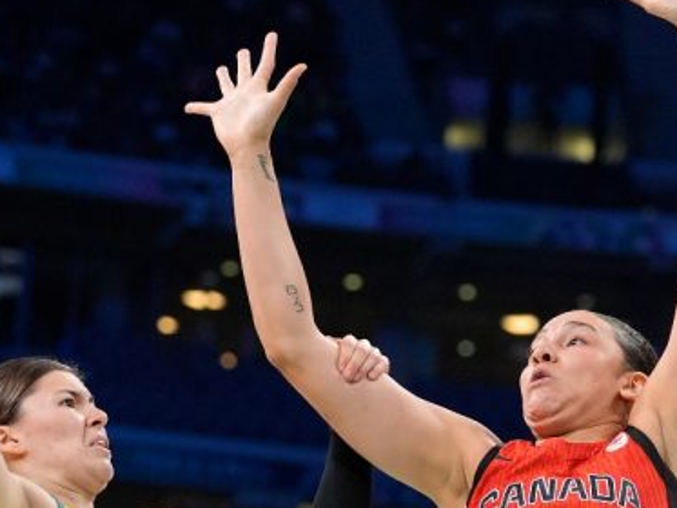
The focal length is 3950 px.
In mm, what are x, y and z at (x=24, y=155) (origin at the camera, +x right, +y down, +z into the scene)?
(-4019, -1266, 50596)

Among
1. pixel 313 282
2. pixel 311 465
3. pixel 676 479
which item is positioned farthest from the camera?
pixel 313 282

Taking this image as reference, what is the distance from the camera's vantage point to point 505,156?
193 feet

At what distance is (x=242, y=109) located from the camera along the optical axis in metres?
9.30

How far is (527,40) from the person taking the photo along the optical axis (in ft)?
220

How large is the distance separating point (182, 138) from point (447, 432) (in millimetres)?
45832

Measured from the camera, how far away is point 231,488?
50279 millimetres

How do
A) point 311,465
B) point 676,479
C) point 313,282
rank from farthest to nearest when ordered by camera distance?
1. point 313,282
2. point 311,465
3. point 676,479

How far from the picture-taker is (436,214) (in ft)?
178

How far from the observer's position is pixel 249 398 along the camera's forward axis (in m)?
52.9

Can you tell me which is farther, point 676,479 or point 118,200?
point 118,200

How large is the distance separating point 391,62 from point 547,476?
5473 centimetres

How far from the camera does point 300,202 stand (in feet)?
173

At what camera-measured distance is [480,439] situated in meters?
8.65

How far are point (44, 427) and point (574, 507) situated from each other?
1392mm

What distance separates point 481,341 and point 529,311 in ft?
4.04

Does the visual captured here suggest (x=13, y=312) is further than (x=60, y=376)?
Yes

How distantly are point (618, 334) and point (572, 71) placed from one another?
189 ft

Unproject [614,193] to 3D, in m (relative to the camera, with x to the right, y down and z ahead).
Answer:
(3.93, -0.87, 56.34)

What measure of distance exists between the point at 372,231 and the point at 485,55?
39.7 feet

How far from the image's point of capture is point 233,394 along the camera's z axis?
52.9 m

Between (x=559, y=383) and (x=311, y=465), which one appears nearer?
(x=559, y=383)

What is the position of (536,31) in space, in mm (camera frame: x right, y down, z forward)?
(3353, -3768, 67055)
